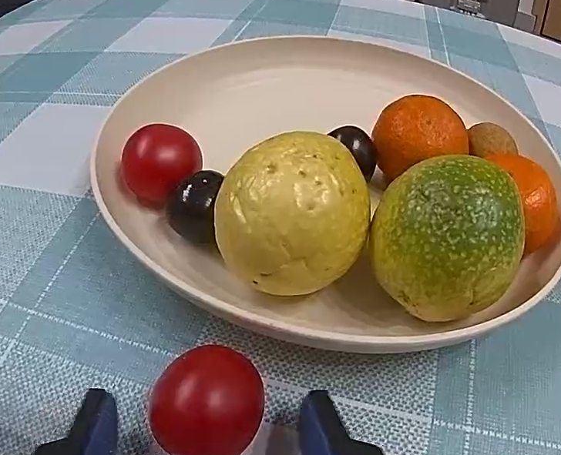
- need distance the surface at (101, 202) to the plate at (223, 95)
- About 0.113 metres.
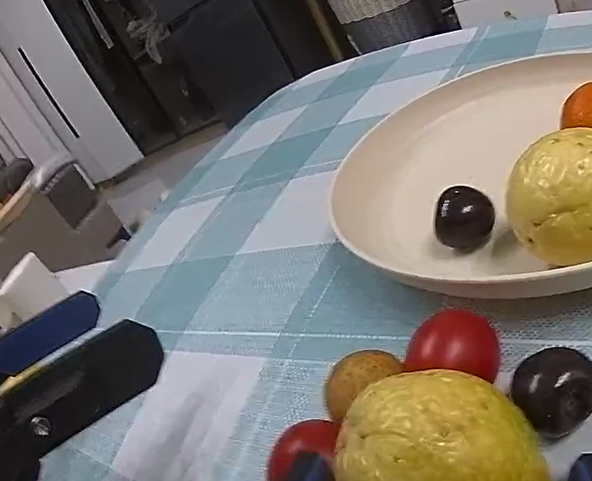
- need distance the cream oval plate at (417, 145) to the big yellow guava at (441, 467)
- About 0.217 metres.
